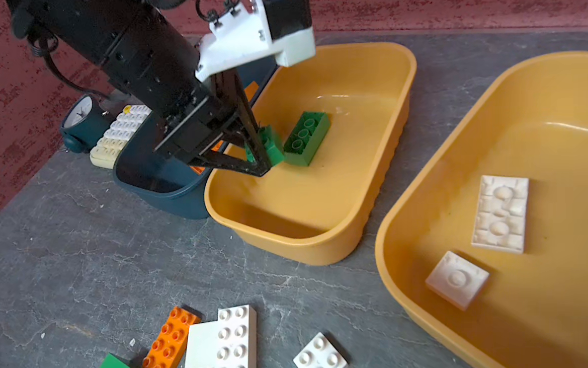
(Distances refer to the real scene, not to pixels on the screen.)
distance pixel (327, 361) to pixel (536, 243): 0.18 m
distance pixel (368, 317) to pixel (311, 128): 0.21 m
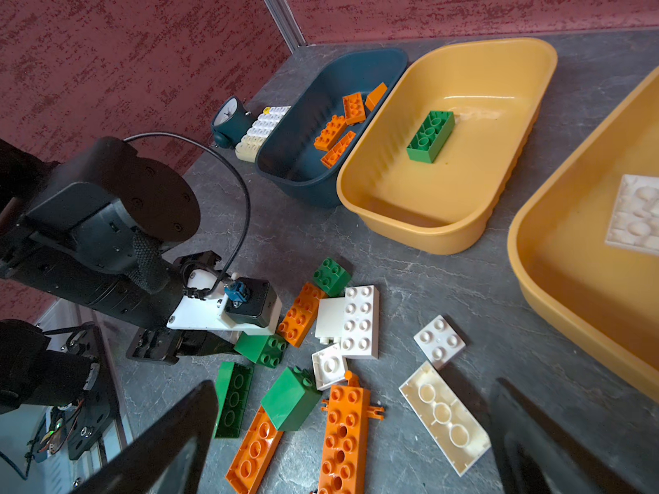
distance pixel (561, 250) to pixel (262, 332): 0.27 m
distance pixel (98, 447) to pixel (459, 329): 0.46 m
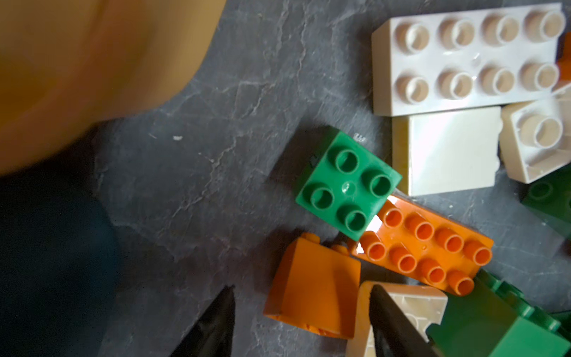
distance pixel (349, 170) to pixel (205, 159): 0.06 m
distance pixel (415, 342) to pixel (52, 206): 0.12 m
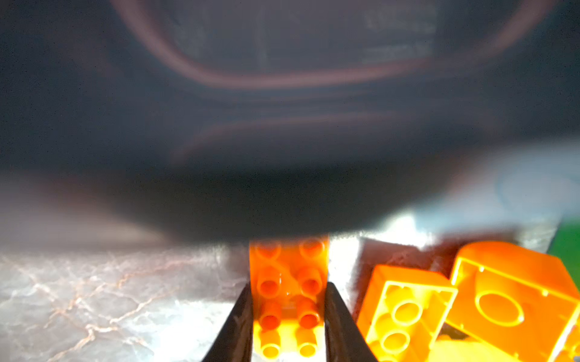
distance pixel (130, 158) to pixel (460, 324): 0.15 m
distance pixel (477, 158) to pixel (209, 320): 0.14 m
